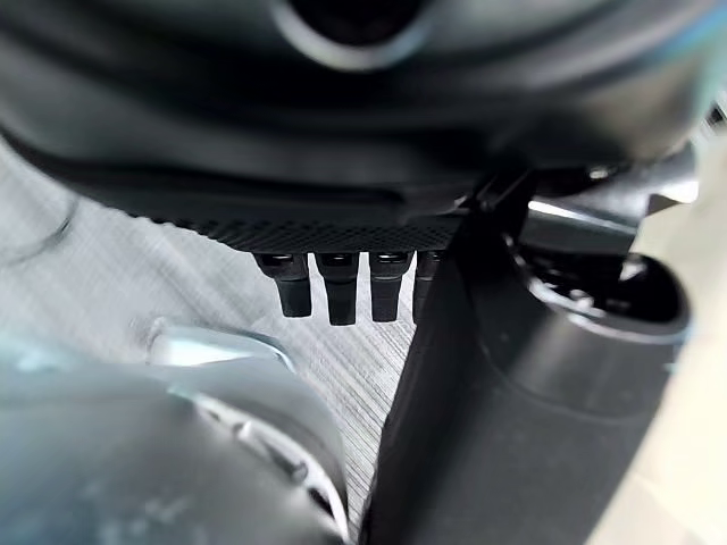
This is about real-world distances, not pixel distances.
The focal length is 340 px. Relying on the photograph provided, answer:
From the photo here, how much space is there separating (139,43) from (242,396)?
17.7 cm

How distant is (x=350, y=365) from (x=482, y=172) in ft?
2.058

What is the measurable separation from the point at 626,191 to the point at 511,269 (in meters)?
0.021

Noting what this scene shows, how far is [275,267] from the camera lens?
0.129 meters

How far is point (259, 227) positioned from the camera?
3.19 inches

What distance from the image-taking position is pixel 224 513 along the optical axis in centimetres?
10.9

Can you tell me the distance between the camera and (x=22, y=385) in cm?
21.0

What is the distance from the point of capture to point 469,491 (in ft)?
0.192

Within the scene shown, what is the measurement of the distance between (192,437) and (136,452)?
1.9 cm

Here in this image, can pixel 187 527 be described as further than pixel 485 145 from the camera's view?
Yes

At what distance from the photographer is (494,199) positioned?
0.062m

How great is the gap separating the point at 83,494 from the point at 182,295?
61.5 cm

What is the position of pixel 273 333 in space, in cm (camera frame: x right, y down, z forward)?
(-19.9, 8.8, 63.9)

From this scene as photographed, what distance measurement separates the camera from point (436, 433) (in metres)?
0.062

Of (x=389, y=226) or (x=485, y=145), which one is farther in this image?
(x=389, y=226)

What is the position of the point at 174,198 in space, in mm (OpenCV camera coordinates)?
(-40, -17, 67)

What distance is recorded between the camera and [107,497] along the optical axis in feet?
0.296

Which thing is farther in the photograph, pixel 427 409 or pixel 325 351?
pixel 325 351

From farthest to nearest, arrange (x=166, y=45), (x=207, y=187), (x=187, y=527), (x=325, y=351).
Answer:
1. (x=325, y=351)
2. (x=187, y=527)
3. (x=207, y=187)
4. (x=166, y=45)

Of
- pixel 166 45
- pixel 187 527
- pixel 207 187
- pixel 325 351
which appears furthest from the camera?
pixel 325 351

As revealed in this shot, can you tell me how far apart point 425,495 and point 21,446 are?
12.2 centimetres

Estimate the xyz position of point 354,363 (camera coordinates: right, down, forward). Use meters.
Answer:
(-0.048, 0.150, 0.658)

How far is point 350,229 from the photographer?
0.270 feet
